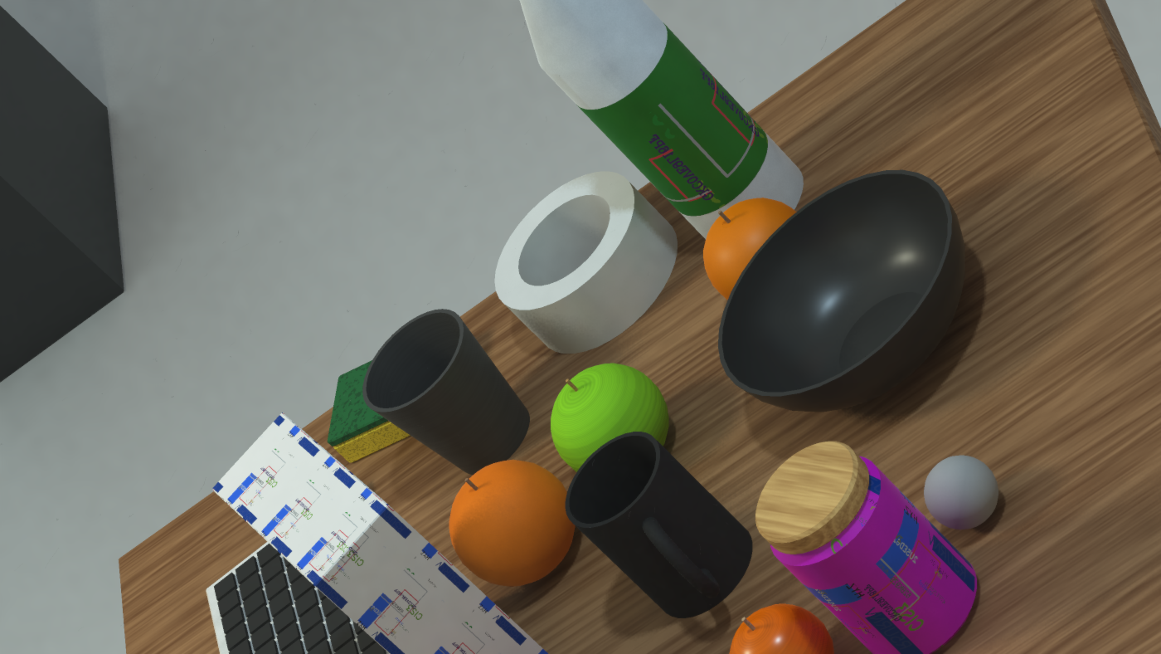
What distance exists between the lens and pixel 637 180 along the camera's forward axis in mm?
4423

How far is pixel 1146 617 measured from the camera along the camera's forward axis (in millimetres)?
2493

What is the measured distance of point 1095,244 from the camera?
8.955 feet

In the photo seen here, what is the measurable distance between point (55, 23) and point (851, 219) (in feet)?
9.005

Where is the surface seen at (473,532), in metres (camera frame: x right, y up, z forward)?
(-0.066, -0.127, 2.831)

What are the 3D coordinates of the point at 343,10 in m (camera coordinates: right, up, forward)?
(-0.260, 0.348, 5.014)

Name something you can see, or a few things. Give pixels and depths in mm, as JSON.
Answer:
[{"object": "ball", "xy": [961, 492], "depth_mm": 2605}]

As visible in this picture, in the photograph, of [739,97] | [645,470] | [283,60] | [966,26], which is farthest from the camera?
[283,60]

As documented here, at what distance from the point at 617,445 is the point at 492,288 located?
1.728m

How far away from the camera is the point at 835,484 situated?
2.532 m

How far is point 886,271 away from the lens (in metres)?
2.829

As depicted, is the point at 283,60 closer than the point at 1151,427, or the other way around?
the point at 1151,427

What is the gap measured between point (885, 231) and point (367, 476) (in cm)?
44.2

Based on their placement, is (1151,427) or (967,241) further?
(967,241)

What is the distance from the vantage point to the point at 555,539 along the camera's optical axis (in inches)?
111.61

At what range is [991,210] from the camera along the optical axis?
9.241 ft

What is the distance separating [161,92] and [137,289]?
33.7 cm

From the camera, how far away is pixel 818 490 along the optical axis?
2.537 m
